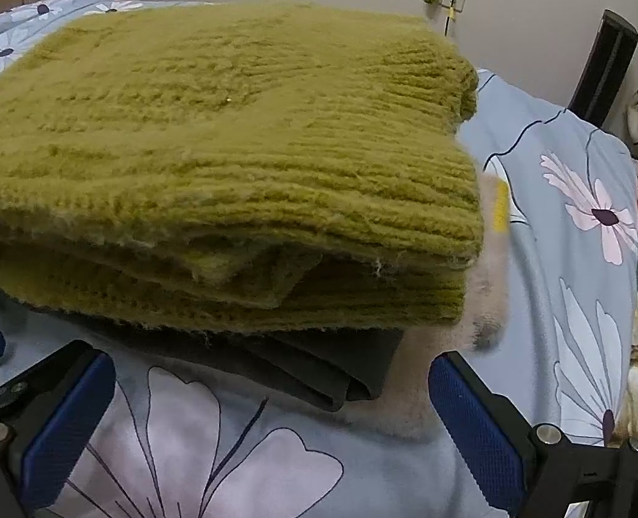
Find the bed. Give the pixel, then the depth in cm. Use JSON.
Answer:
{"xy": [571, 201], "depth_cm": 28.7}

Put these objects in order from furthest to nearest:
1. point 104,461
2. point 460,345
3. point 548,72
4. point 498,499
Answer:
point 548,72, point 460,345, point 104,461, point 498,499

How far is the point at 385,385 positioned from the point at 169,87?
0.158 metres

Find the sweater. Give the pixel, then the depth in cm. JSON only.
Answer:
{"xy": [188, 152], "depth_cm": 8.6}

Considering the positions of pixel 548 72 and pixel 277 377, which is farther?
pixel 548 72

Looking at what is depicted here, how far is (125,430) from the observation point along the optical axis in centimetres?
15.1

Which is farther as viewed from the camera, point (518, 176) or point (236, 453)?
point (518, 176)

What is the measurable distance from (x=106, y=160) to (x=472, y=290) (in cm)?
17.8

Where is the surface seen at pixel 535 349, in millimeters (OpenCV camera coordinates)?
(131, 55, 196)

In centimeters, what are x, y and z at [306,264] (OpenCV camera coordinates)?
(-0.3, 0.2, 10.6)

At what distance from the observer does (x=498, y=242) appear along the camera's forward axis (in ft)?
0.713

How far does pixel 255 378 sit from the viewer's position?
174mm

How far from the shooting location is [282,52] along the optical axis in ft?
0.408

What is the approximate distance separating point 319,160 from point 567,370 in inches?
8.47

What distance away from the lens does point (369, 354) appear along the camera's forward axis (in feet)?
0.482

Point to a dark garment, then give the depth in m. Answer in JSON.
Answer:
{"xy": [324, 362], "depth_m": 0.146}

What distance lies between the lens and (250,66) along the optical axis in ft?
0.397

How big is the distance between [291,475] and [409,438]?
0.060 m

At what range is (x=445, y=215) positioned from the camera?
0.271 feet

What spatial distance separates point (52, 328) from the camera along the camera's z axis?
172 millimetres
